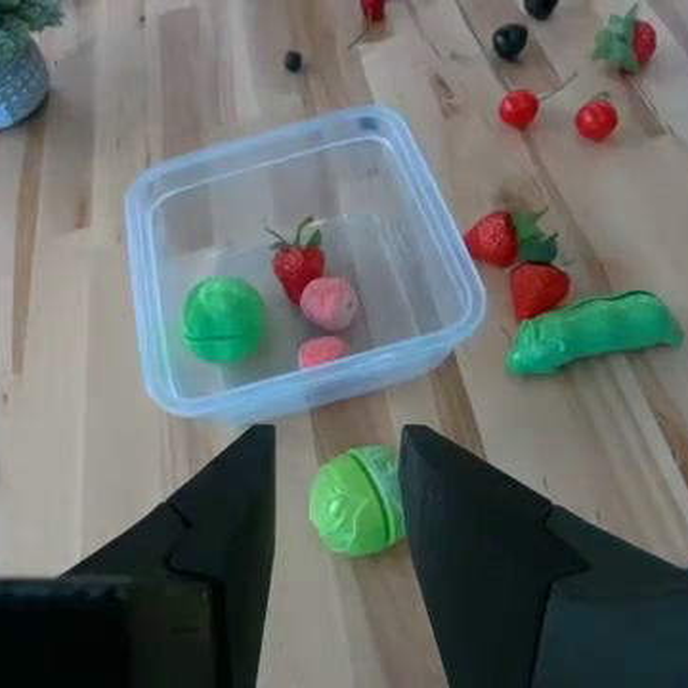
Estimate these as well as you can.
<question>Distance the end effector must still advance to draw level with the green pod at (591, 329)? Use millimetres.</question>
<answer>211 mm</answer>
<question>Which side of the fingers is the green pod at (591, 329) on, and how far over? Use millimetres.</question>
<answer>Right by 145 mm</answer>
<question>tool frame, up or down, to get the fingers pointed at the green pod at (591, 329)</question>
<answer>Down</answer>
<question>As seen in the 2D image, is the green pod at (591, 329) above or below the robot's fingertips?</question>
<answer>Above</answer>
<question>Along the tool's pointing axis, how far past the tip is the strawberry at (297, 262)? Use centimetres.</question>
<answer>25.9 cm</answer>
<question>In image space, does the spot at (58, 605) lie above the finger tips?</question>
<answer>No</answer>
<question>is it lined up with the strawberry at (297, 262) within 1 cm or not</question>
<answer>No</answer>
